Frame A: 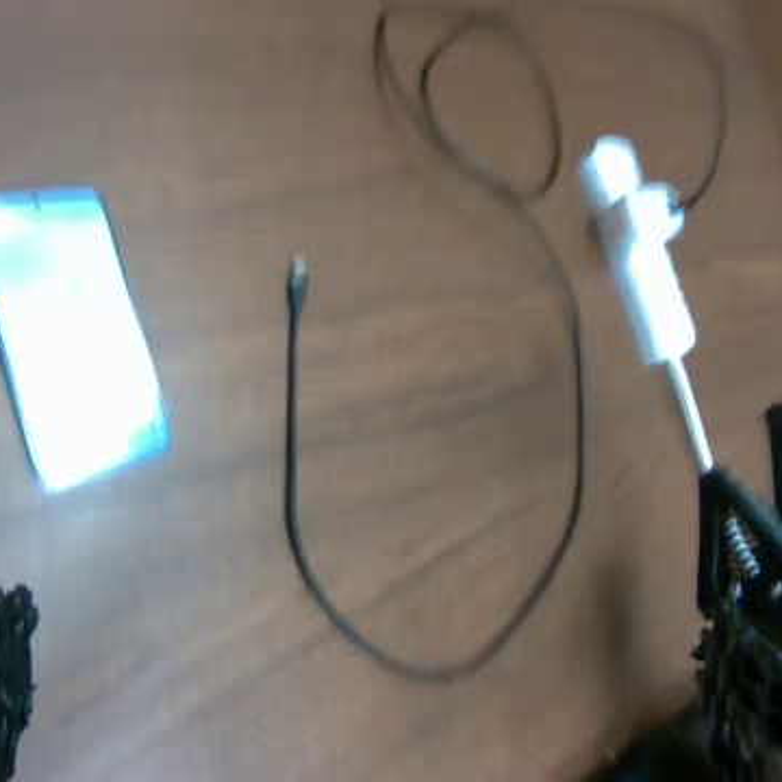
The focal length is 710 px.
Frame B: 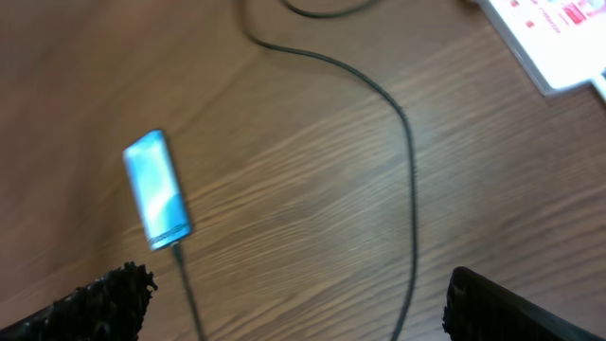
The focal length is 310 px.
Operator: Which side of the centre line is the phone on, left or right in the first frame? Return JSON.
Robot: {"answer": "left"}
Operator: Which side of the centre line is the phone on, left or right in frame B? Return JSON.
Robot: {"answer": "left"}
